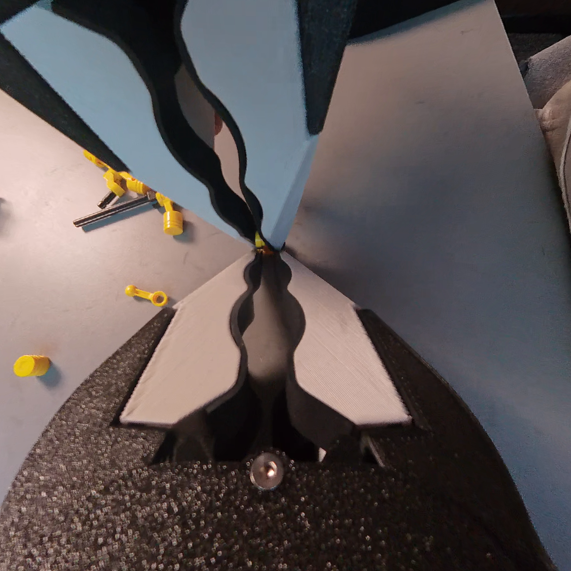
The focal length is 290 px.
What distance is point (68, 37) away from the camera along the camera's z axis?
0.061 metres

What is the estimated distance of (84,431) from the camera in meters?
0.060

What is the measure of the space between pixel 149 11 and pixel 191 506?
11.2 cm

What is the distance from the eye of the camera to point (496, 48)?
0.614 ft

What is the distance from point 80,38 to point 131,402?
0.265 ft

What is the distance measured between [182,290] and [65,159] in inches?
4.51

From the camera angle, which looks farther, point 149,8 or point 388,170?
point 388,170

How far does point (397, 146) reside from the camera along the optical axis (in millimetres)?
171

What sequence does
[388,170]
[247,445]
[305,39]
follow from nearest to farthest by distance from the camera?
[305,39]
[247,445]
[388,170]

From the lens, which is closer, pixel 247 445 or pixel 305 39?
pixel 305 39

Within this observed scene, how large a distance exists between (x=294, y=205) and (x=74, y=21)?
0.075m

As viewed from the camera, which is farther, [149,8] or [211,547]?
[149,8]

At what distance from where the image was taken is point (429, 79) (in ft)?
0.599

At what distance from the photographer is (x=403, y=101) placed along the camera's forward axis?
17.9 centimetres

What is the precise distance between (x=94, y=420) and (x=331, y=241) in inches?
4.97

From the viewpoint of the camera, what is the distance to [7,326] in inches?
5.78

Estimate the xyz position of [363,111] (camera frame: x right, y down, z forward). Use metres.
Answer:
(0.046, -0.104, 0.178)

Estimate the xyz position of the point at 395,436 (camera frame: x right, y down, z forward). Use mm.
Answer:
(23, 32, 63)

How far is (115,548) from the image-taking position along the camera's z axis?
0.138 ft

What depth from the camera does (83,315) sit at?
0.148m

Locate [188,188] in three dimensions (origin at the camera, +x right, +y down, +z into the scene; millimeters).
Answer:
(-33, -33, 98)

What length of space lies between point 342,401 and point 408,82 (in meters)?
0.198

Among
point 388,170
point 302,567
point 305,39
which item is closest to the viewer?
point 302,567
